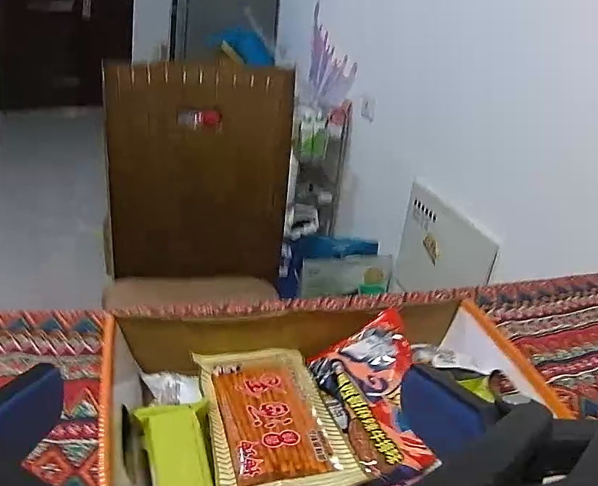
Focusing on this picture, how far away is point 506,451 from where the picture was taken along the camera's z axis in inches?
3.15

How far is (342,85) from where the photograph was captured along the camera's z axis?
2.02 meters

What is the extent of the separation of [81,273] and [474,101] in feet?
4.94

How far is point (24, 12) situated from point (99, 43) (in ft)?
2.28

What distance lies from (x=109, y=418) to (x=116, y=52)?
437.2cm

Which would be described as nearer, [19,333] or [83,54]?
[19,333]

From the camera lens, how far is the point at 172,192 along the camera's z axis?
1.07 metres

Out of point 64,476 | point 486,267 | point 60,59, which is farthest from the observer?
point 60,59

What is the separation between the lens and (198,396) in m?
0.40

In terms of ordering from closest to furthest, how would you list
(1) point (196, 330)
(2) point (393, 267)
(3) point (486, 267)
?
(1) point (196, 330) → (3) point (486, 267) → (2) point (393, 267)

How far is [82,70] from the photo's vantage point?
4.06 meters

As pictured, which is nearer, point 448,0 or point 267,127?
point 267,127

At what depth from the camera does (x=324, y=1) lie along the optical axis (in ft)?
6.95

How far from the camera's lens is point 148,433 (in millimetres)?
341

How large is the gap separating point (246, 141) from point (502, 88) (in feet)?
1.98

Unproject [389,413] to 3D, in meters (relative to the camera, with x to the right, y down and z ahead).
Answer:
(0.068, 0.124, 0.381)

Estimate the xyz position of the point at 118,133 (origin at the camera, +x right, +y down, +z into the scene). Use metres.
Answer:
(-0.346, -0.214, 0.995)

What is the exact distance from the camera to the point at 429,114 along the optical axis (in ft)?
4.81

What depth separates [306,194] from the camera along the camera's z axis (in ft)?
6.88

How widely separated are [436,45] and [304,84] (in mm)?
1083

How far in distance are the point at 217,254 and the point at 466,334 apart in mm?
734

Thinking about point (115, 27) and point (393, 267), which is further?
point (115, 27)

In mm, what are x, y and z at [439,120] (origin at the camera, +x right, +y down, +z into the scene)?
(387, -330, 1420)
